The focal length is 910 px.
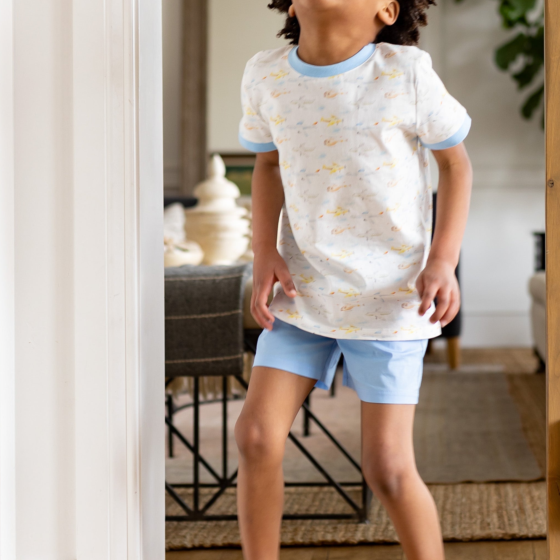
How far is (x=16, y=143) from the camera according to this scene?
1.25 metres

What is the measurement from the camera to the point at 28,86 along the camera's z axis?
1.24 m

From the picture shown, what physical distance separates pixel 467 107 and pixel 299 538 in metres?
3.50

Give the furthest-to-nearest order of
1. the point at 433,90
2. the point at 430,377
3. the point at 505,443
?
the point at 430,377 → the point at 505,443 → the point at 433,90

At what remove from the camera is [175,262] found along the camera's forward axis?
2.19m

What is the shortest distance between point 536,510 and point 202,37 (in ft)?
11.9

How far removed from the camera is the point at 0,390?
1.21 metres

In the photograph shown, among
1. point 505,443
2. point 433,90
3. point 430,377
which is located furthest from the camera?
point 430,377

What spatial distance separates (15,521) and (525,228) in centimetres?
421

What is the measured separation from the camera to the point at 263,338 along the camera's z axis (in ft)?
4.23

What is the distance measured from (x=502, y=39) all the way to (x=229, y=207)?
3.21 meters

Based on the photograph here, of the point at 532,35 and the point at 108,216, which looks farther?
the point at 532,35

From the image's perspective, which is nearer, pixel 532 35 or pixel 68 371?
pixel 68 371

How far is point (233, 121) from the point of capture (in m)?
4.98

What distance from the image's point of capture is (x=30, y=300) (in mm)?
1251

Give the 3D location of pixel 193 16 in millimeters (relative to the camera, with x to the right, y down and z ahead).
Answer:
(-471, -1446, 4978)

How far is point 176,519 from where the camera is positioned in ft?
6.81

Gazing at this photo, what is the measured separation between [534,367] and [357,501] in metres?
2.37

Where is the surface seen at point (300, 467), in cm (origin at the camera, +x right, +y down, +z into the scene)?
(6, 53, 256)

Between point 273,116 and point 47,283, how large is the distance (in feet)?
1.26

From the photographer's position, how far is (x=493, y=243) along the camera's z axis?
5032mm

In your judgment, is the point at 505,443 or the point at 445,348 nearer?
the point at 505,443

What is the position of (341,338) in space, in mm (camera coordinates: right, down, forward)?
(85, 80, 1237)
